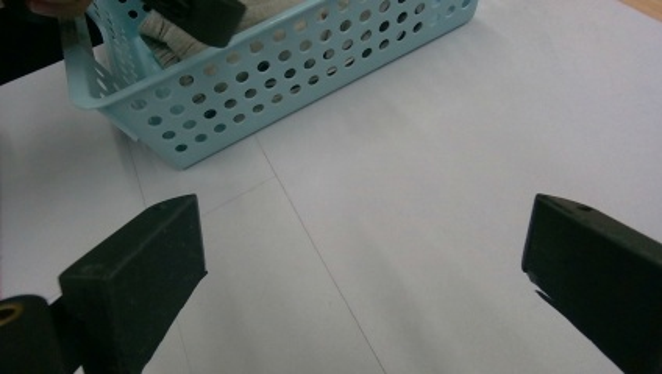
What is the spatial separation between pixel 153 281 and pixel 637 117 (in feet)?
0.924

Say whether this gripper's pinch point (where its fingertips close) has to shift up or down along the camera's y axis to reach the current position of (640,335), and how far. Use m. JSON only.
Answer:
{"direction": "down", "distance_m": 0.020}

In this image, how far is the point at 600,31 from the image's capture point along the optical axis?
0.830 ft

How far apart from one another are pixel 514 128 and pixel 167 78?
215 mm

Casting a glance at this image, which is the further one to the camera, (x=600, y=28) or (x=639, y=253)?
(x=600, y=28)

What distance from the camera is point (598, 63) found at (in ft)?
0.785

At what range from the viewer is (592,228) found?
73 mm

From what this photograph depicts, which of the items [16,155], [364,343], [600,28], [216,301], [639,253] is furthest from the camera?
[16,155]

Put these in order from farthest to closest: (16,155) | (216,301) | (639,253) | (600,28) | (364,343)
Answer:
(16,155), (600,28), (216,301), (364,343), (639,253)

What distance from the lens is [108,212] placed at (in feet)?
0.790

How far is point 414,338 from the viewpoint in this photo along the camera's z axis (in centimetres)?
17.4

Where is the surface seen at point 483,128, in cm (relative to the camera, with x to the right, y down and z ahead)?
(10.4, -4.0, 22.8)

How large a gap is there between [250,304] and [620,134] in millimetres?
250

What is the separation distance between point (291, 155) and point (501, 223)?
14.1cm

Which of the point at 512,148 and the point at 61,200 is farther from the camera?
the point at 61,200

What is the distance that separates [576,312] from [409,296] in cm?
11.0

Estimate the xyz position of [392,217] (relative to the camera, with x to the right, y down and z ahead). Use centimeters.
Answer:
(3.9, 1.8, 20.7)

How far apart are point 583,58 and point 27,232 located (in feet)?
1.383

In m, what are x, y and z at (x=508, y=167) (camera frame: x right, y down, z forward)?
(0.112, -0.013, 0.211)

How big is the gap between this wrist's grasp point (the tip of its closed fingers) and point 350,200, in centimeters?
10.4

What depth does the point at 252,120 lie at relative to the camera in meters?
0.241

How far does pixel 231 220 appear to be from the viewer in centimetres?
22.3

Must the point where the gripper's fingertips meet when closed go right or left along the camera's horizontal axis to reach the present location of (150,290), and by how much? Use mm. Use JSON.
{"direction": "left", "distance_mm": 44}

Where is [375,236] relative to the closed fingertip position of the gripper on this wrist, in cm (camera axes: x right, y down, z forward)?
(1.8, 2.1, 9.1)

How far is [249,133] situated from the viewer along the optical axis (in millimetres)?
249

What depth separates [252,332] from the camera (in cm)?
18.7

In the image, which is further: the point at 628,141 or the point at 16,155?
the point at 16,155
